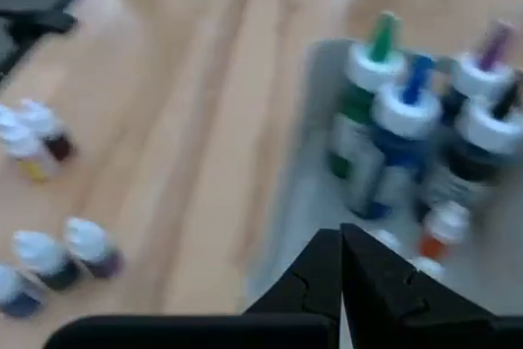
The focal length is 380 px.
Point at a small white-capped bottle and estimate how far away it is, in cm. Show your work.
Pixel: (93, 248)
Opposite edges: (79, 258), (106, 233)
Apparent span = √((106 − 79)² + (258 − 233)²) = 37 px
True span ≈ 1.9 cm
Depth = focal length × true span / apparent span = 380 × 1.9 / 37 = 19.5 cm
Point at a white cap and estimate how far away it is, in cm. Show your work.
Pixel: (41, 253)
Opposite edges: (15, 233), (59, 269)
Apparent span = √((59 − 15)² + (269 − 233)²) = 57 px
True span ≈ 2.8 cm
Depth = focal length × true span / apparent span = 380 × 2.8 / 57 = 18.7 cm
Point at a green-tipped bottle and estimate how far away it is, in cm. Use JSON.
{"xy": [377, 65], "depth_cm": 20.5}
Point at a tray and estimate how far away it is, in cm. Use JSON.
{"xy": [514, 269], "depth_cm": 21.8}
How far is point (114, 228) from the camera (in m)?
0.242
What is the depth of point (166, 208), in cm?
25.4
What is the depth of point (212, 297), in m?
0.219
